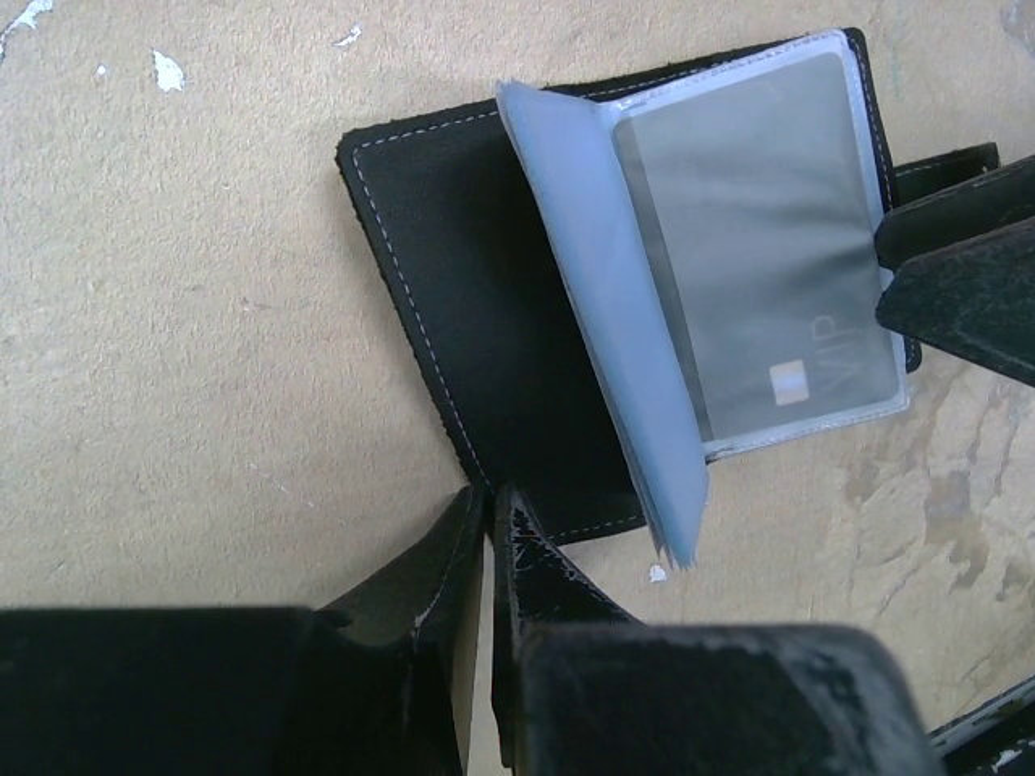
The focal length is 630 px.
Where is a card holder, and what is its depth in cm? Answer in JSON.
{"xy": [437, 186], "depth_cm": 13.6}
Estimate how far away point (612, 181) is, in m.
0.15
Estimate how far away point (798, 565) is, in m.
0.20
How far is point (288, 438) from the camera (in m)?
0.14
